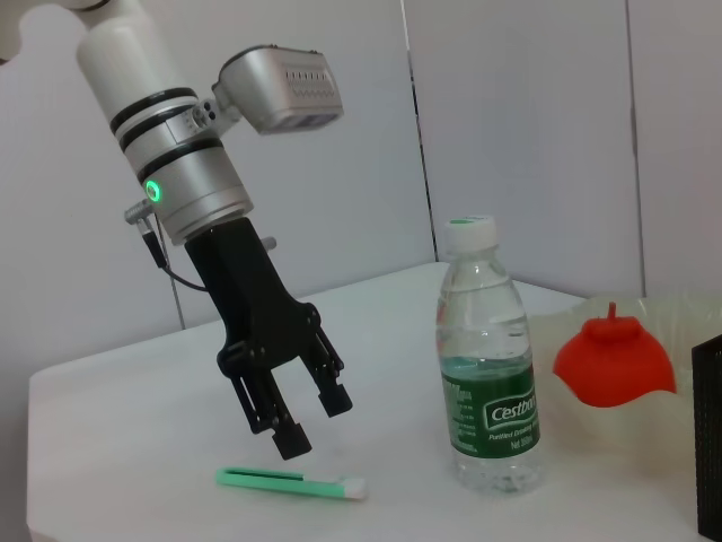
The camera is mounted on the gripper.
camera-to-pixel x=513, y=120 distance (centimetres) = 83.9
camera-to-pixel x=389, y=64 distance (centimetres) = 98.6
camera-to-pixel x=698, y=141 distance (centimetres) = 62.7
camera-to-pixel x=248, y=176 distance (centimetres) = 94.2
